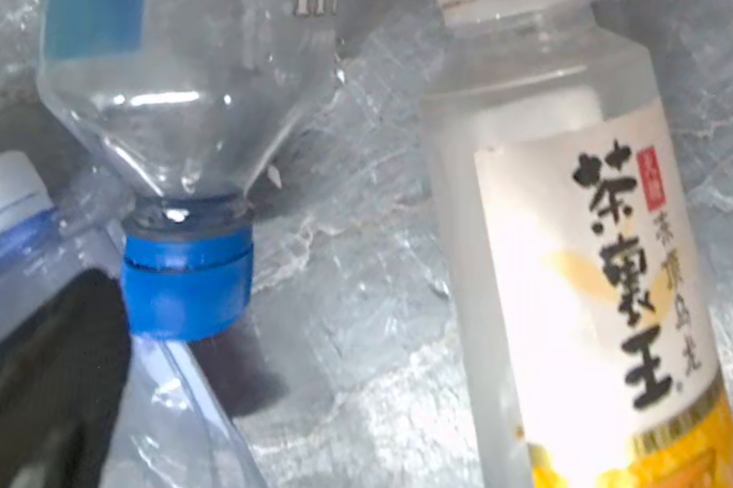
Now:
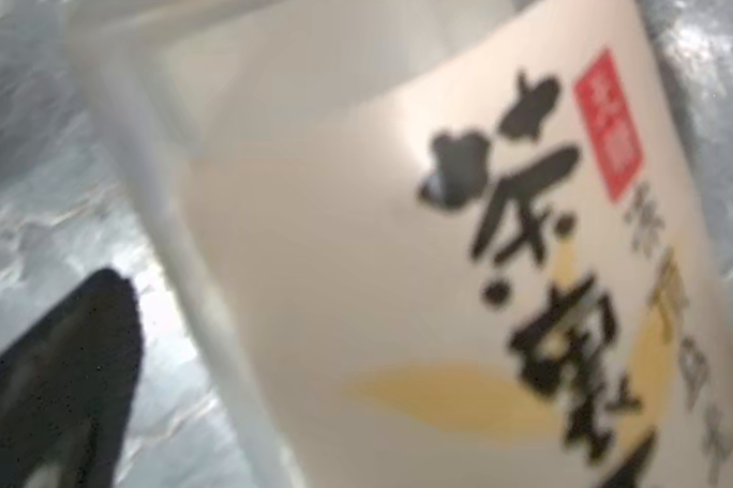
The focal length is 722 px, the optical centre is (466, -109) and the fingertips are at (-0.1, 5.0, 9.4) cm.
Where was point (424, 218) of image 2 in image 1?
[573, 187]
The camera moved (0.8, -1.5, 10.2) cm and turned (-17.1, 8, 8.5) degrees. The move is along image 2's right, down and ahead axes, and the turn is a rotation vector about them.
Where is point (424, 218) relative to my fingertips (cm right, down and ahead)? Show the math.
Same point in image 1: (573, 187)
Lens distortion: small
With the camera's turn undone = (573, 187) rotated by (17.1, -8, -8.5) degrees = (491, -55)
Parallax in y = -55 − 218 = -273 px
Pixels from centre = -55 − (-109) = 54 px
Depth = (focal length × move down − pixels from centre × move ahead) / parallax = (722 × (-1.5) − 54 × 10.2) / (-273) = (-1083 − 550.8) / (-273) = -1633.8 / (-273) = 6.0 cm
Right of the camera ≈ -0.3 cm
Down from the camera ≈ 2.5 cm
Offset = (right, down, depth) − fingertips = (-0.3, 2.5, 6.0) − (-0.1, 5.0, 9.4) = (-0.2, -2.5, -3.4) cm
If I closed now, would that point be between the fingertips? no
